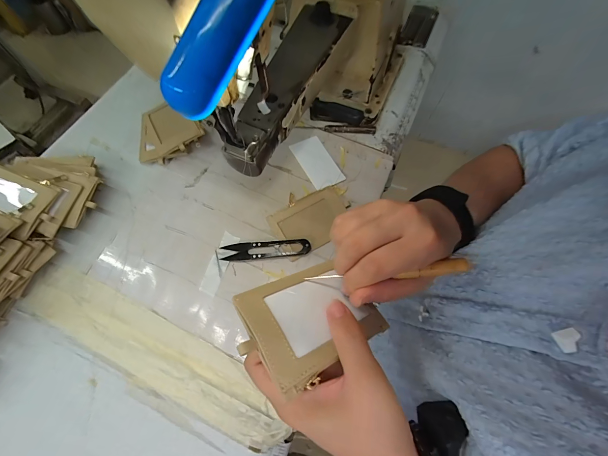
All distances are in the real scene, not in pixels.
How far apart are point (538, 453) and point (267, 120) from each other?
0.321 meters

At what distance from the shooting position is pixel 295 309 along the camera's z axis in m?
0.206

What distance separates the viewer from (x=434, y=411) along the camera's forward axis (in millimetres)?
220

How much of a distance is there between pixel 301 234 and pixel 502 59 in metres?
1.524

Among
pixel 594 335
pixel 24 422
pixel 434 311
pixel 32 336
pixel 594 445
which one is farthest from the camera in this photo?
pixel 32 336

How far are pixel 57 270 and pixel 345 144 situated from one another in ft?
1.470

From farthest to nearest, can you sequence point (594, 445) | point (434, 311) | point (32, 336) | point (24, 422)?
point (32, 336) → point (24, 422) → point (434, 311) → point (594, 445)

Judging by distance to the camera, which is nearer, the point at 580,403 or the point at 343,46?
the point at 580,403

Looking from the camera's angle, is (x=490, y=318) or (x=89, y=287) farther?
(x=89, y=287)

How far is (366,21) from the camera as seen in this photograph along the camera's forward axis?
0.363 m

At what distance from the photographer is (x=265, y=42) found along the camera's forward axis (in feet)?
0.645

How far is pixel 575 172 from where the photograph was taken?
0.235 metres

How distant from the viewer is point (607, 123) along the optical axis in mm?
245

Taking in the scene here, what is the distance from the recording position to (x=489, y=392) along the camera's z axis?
196 millimetres

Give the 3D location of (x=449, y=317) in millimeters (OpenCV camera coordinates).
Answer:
(129, 80, 247)

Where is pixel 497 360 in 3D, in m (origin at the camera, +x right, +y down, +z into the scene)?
(0.145, 0.100, 0.207)

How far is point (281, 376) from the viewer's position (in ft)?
0.554

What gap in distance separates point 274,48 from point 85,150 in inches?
14.69

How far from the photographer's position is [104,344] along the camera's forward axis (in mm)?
330

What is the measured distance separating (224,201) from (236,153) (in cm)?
14.7

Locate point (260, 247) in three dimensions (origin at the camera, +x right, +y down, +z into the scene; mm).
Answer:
(-60, 27, 380)

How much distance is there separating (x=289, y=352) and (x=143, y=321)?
0.823 ft

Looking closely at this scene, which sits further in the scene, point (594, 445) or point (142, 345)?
point (142, 345)
